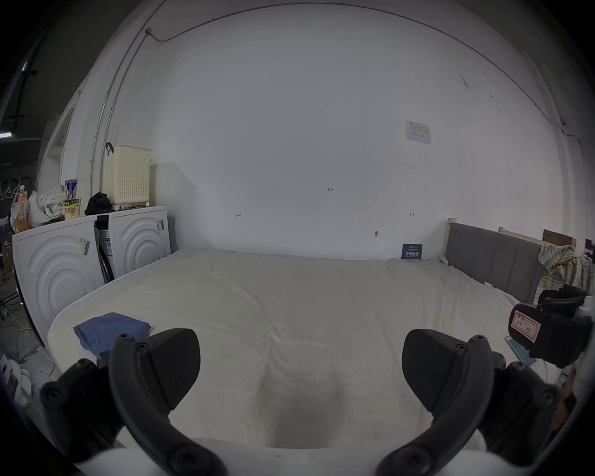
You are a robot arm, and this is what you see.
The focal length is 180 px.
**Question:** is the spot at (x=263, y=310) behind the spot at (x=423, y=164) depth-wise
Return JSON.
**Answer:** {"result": false}

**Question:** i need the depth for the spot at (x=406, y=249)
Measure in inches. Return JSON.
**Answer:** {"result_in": 46.8}

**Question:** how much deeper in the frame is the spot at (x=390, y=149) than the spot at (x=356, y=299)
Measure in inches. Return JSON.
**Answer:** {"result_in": 16.7}

